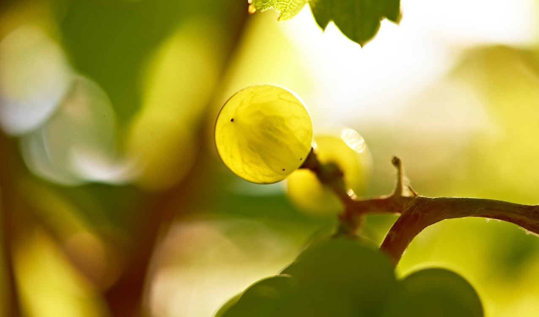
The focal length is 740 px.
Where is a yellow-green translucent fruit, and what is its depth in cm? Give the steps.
Location: (264, 133)
Endpoints: (239, 175), (288, 91)
Size in pixels = √((288 - 239)² + (175 - 91)²) = 97 px
Physical size ≈ 1.6 cm
Depth = focal length · physical size / size in pixels = 740 · 1.6 / 97 = 12.2 cm
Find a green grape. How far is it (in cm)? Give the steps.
Location: (346, 273)
Endpoints: (297, 259), (395, 287)
Size in pixels = √((395 - 297)² + (287 - 259)²) = 102 px
Physical size ≈ 1.3 cm
Depth = focal length · physical size / size in pixels = 740 · 1.3 / 102 = 9.4 cm
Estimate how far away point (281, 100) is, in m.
0.119
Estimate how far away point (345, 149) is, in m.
0.146
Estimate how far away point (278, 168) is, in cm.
12.2
